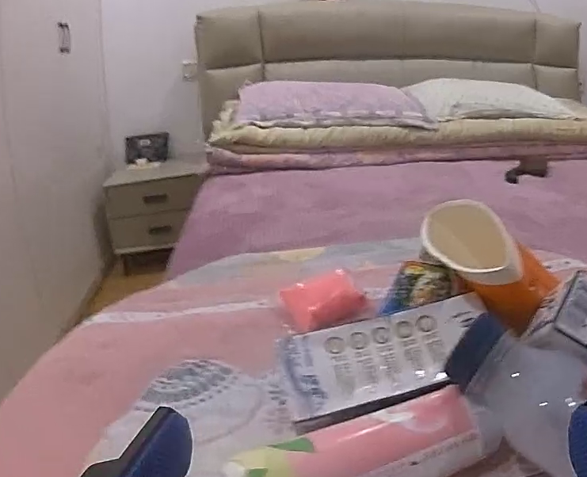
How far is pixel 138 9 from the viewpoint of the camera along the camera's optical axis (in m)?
2.148

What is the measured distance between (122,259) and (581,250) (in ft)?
6.436

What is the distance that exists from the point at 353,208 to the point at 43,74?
4.212 feet

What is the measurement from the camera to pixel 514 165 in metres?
1.537

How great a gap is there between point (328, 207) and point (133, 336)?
0.900 m

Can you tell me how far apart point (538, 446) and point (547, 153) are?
5.596 feet

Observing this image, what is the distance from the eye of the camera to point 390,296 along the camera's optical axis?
1.160 feet

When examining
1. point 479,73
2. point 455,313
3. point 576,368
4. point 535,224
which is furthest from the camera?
point 479,73

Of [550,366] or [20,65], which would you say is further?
[20,65]

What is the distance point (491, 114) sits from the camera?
1.718 meters

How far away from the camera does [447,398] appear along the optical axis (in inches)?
9.25

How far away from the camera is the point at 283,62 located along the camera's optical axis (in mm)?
2097

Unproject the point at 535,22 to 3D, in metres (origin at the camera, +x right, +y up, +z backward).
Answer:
(1.166, 1.127, -2.071)

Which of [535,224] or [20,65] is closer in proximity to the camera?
[535,224]

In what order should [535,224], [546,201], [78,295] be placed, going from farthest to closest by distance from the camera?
[78,295]
[546,201]
[535,224]

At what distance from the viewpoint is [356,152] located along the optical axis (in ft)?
5.307

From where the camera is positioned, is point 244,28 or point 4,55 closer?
point 4,55

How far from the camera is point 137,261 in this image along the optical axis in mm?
2242

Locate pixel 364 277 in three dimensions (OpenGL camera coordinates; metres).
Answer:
(0.064, -0.036, -0.443)

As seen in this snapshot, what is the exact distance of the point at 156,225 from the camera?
2.137 meters

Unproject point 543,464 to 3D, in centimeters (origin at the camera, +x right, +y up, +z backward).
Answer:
(12.1, -11.2, -19.9)

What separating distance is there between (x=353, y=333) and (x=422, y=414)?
7.1cm

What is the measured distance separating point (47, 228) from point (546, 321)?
1.762 m
